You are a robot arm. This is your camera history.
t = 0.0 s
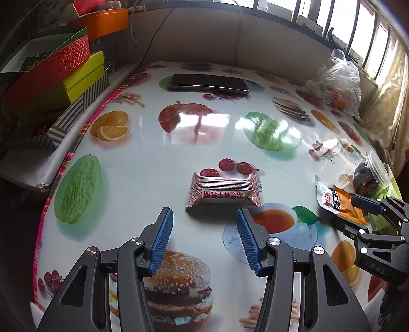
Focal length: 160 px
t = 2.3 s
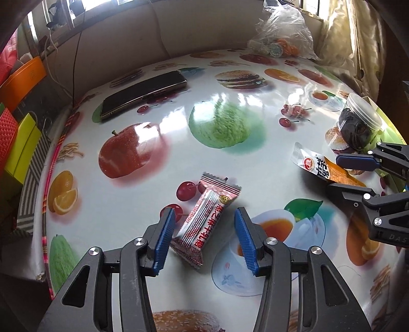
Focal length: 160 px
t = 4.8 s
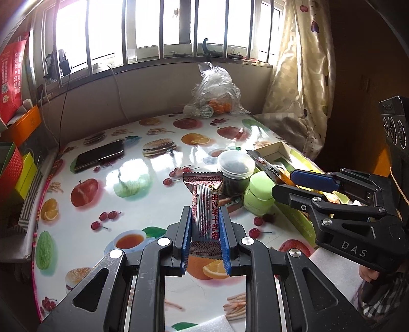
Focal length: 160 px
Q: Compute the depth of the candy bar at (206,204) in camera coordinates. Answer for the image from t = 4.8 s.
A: Approx. 11.5 centimeters
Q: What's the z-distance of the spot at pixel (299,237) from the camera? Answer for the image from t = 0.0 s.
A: Approx. 13.0 centimeters
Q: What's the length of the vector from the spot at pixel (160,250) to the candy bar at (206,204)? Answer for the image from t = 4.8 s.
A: Approx. 5.2 centimeters
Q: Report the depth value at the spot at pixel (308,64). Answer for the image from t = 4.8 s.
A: Approx. 49.0 centimeters
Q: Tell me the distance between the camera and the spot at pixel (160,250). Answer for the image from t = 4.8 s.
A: Approx. 7.1 centimeters
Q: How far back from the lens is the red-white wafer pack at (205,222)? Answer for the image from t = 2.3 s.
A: Approx. 10.6 centimeters
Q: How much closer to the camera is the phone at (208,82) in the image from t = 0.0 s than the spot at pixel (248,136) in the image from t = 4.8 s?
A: 17.9 centimeters
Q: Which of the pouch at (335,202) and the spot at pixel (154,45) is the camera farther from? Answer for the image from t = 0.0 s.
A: The spot at pixel (154,45)
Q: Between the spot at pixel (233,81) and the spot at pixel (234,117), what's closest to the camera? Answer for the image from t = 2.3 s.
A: The spot at pixel (234,117)
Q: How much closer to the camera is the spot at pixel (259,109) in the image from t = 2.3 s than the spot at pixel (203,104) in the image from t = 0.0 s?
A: 4.9 centimeters
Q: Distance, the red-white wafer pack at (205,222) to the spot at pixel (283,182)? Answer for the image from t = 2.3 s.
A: Approx. 8.4 centimeters
